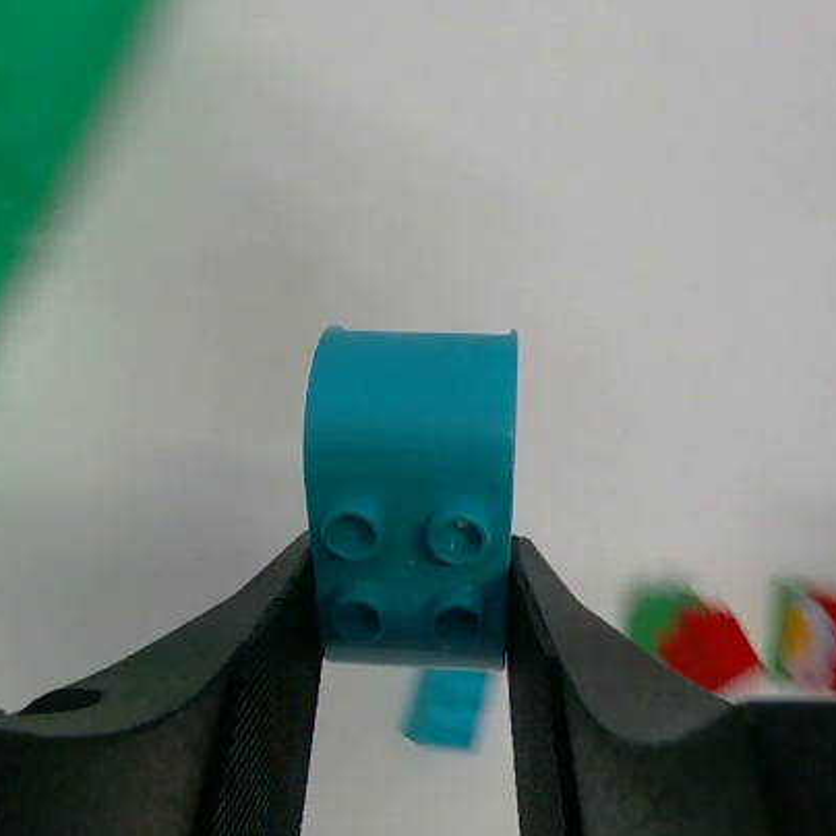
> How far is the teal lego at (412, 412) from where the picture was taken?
11.7 centimeters
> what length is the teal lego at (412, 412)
5.4 centimeters
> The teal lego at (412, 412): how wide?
3.0 centimeters
